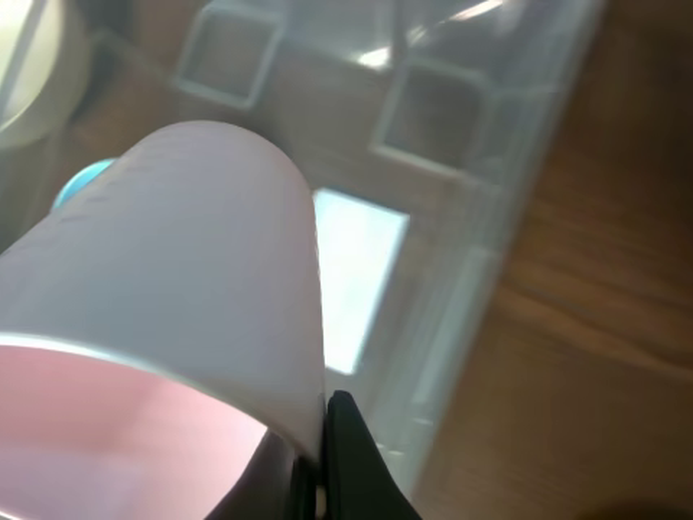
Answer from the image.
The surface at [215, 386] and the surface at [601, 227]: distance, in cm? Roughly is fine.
33 centimeters
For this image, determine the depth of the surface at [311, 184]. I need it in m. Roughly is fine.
Estimated at 0.35 meters.
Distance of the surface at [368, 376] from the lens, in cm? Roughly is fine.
Close to 34 centimeters.
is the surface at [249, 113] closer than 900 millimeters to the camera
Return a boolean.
true
